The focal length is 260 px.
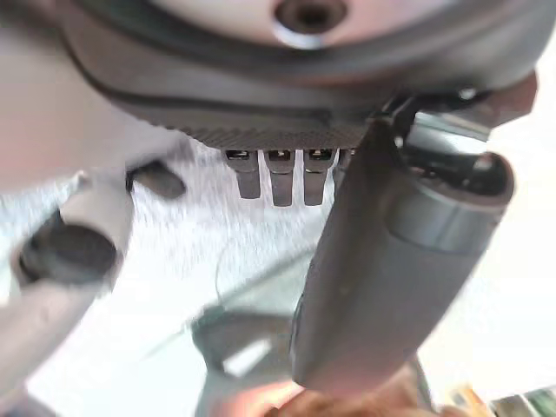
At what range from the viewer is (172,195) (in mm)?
576

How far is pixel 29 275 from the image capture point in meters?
0.25

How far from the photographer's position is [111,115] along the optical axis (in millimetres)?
202

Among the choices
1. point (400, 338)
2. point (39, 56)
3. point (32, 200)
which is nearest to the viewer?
point (400, 338)

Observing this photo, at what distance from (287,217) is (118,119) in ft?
1.50

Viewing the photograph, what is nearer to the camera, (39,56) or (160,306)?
(39,56)

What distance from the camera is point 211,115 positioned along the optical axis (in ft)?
0.20

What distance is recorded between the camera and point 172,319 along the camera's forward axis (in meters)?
0.77

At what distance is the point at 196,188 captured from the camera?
23.41 inches

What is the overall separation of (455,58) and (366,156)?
23 millimetres

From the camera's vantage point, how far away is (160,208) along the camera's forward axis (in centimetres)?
61.2

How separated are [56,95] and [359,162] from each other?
191 mm

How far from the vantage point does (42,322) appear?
0.23 meters

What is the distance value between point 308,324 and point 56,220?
12.78 inches

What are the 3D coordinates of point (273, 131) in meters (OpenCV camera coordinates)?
(-0.005, -0.024, 0.070)

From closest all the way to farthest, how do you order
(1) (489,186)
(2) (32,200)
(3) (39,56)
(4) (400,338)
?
(1) (489,186)
(4) (400,338)
(3) (39,56)
(2) (32,200)

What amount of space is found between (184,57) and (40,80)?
157 mm

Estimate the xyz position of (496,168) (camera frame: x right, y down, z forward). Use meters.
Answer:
(0.046, -0.012, 0.059)

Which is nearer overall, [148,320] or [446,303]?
[446,303]

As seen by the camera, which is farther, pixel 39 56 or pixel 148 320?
pixel 148 320

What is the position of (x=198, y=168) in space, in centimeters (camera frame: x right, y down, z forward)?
(-20.4, -11.3, 57.7)

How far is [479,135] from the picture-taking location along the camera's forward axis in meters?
0.05

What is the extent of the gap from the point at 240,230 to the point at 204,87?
611 mm
